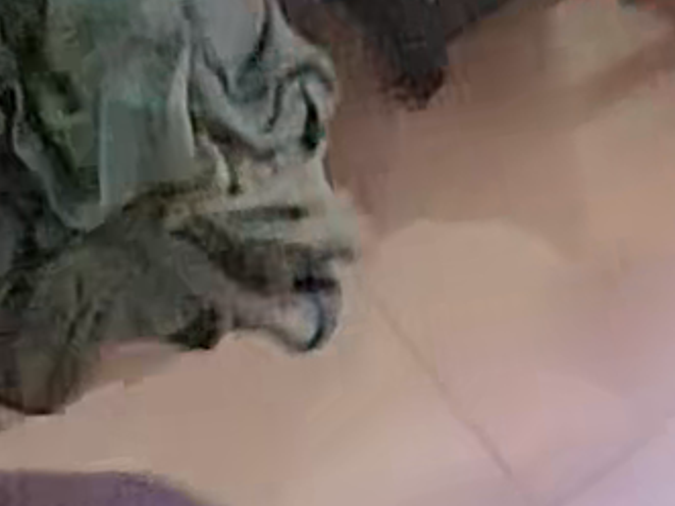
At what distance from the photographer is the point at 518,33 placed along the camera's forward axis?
1.613 m

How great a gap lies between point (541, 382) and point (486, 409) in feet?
0.213

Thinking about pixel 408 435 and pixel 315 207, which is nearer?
pixel 315 207

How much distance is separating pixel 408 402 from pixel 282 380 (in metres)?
0.135

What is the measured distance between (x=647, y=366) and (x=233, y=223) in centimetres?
121.0

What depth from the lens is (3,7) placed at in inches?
15.71

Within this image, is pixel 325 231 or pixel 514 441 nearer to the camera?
pixel 325 231

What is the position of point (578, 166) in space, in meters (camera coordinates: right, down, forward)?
(0.263, -0.095, 1.630)

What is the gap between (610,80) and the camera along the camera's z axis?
63.79 inches

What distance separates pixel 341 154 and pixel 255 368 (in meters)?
0.247

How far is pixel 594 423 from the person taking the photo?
61.47 inches

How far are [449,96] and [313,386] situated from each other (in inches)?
13.85

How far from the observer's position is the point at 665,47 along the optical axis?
1608 millimetres

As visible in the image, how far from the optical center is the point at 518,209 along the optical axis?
163.0cm

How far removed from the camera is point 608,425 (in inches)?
61.40

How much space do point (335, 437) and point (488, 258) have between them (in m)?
0.256

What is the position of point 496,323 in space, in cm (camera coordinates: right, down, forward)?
(17.1, 7.5, 161.0)

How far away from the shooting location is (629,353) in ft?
5.196

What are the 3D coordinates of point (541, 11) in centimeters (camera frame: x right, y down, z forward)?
(22.1, -26.1, 160.3)

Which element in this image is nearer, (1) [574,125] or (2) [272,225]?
(2) [272,225]

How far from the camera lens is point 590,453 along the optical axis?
155.3cm
